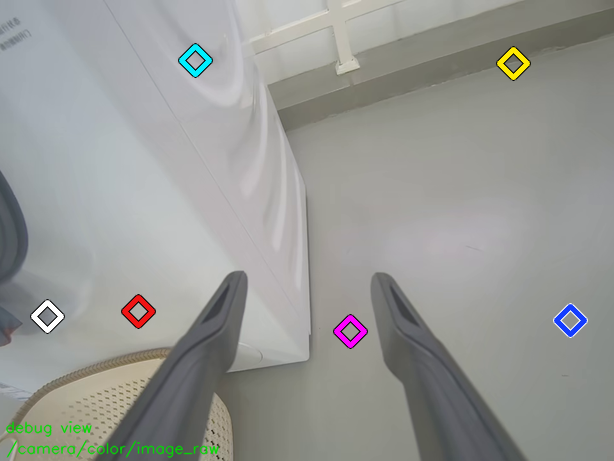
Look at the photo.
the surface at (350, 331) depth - 492 mm
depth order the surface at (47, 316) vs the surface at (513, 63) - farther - the surface at (513, 63)
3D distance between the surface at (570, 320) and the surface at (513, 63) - 800 mm
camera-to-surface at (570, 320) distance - 407 mm
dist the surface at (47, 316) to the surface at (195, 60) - 346 mm
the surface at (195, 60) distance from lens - 310 mm
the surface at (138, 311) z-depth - 340 mm
